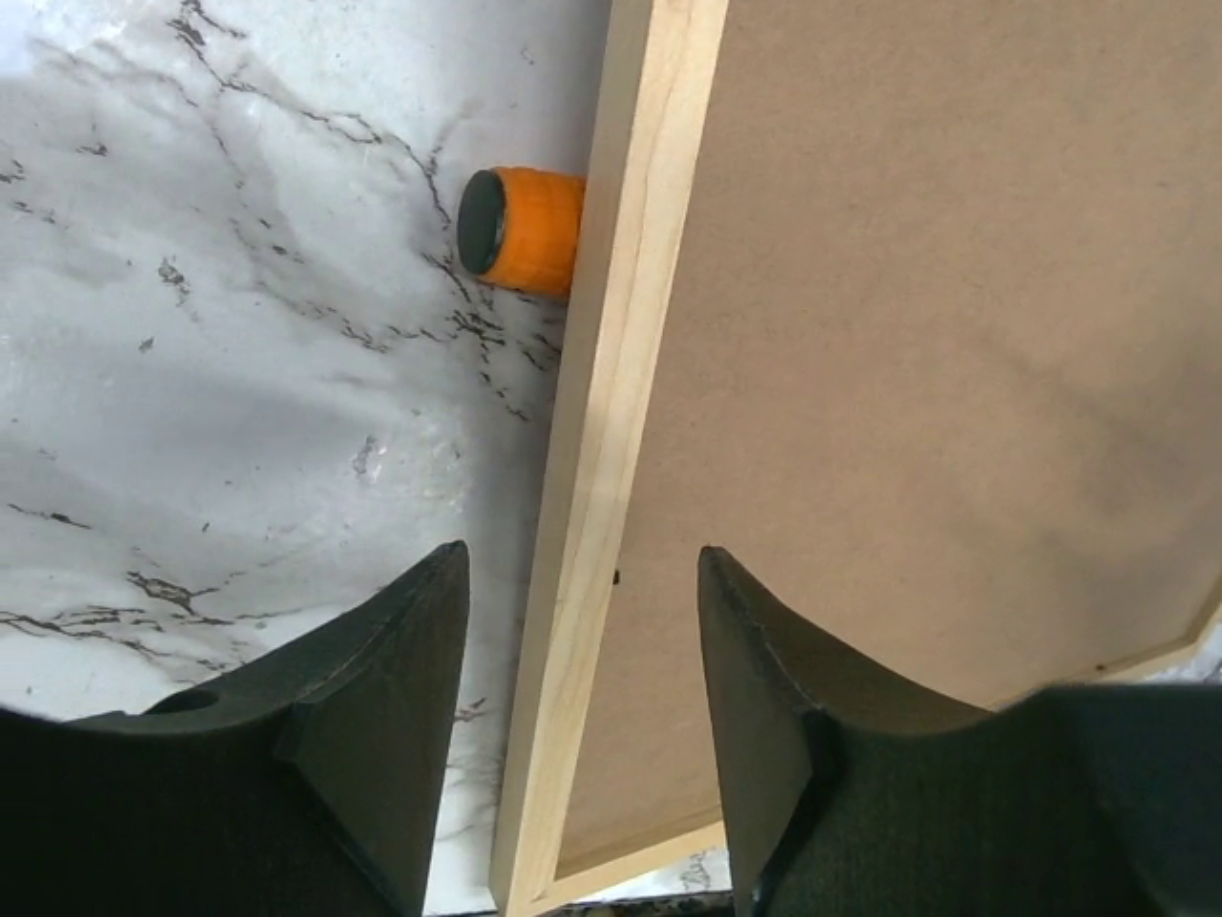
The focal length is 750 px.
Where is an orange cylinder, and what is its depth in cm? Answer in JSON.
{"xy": [520, 230], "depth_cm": 14.9}
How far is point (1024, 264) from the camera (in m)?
0.212
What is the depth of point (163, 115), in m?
0.136
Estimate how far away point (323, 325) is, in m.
0.162
